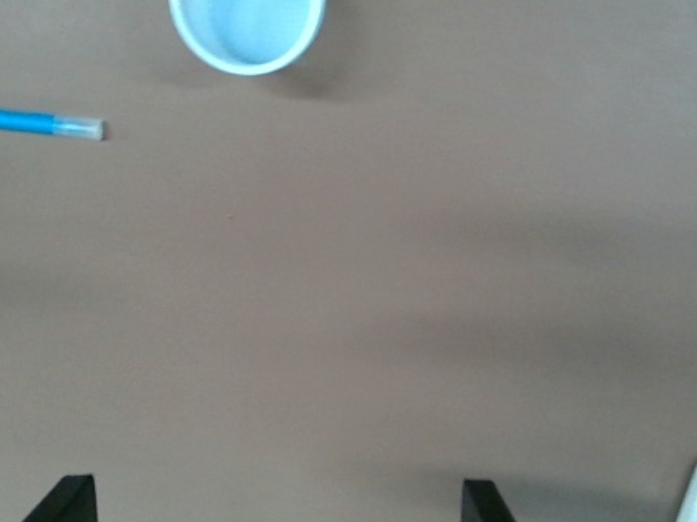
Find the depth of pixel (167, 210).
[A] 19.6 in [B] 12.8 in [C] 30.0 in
[A]
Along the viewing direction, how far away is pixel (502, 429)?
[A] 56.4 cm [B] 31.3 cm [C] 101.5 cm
[A]
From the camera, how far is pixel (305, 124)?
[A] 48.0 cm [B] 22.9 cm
[A]
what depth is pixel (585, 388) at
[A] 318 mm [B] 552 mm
[B]
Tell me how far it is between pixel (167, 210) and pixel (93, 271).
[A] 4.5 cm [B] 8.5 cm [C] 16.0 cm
[B]
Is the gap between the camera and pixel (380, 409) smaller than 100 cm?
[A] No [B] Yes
[B]
